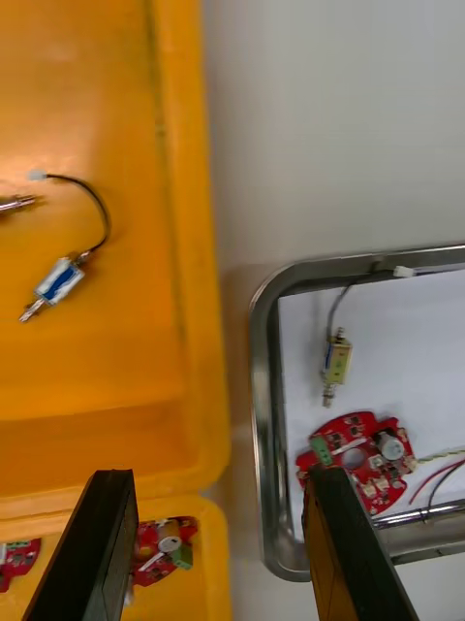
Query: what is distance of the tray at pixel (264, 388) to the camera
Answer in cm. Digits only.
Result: 24.4
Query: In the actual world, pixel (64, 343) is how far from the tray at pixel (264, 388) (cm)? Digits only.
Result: 13.2
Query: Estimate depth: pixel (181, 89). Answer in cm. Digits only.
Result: 15.5
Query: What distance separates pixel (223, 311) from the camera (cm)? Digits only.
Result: 25.5
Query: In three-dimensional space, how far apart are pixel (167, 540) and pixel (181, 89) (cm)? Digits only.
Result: 28.3
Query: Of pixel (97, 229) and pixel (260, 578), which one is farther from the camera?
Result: pixel (260, 578)
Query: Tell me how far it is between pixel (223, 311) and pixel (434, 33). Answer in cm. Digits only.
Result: 21.1
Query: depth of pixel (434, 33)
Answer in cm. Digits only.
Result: 22.4
